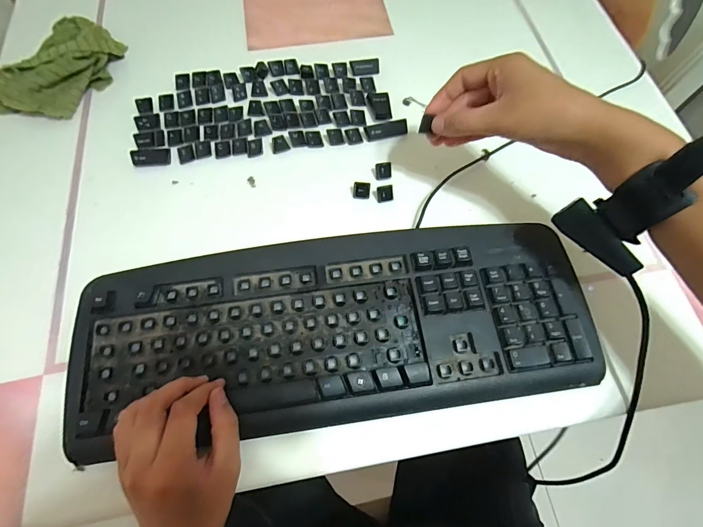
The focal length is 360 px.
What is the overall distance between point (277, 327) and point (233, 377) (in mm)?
54

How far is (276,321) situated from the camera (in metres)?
0.327

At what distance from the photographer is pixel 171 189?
1.288ft

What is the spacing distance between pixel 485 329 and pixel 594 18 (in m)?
0.514

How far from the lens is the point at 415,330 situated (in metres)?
0.326

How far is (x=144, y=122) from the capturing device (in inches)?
16.31

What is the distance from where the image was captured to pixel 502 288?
1.082ft

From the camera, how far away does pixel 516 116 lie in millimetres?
281

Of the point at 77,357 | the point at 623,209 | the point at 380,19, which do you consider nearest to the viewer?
the point at 623,209

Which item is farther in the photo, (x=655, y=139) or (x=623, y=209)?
(x=623, y=209)

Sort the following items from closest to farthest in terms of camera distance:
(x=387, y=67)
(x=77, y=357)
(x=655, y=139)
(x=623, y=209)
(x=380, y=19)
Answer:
(x=655, y=139) < (x=623, y=209) < (x=77, y=357) < (x=387, y=67) < (x=380, y=19)

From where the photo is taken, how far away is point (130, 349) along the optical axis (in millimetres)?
310

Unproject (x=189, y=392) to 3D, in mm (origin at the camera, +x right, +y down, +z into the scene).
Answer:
(-120, 96, 270)

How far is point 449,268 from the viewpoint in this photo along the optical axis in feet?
1.117

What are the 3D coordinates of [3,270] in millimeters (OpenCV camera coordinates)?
(-384, 8, 401)

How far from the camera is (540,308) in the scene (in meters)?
0.325

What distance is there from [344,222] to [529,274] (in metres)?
0.182

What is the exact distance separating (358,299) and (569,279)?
0.200 metres

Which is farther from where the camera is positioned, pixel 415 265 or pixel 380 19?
pixel 380 19

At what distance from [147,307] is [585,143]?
0.377 meters

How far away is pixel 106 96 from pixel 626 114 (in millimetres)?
532

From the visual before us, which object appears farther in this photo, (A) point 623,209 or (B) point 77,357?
(B) point 77,357

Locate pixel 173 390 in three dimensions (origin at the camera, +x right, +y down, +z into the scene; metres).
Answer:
(-0.130, 0.093, 0.266)
